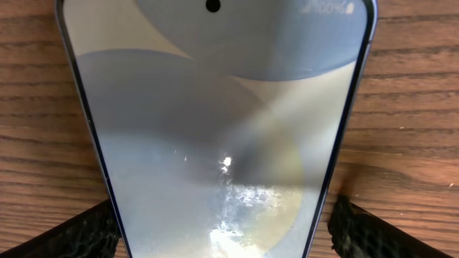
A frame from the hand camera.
Operator: What's the depth of the phone at 217,79 in this frame?
Robot: 6.1 centimeters
Operator: Side offset from my fingertips to the phone at 217,79?
Robot: 0.2 centimeters to the left
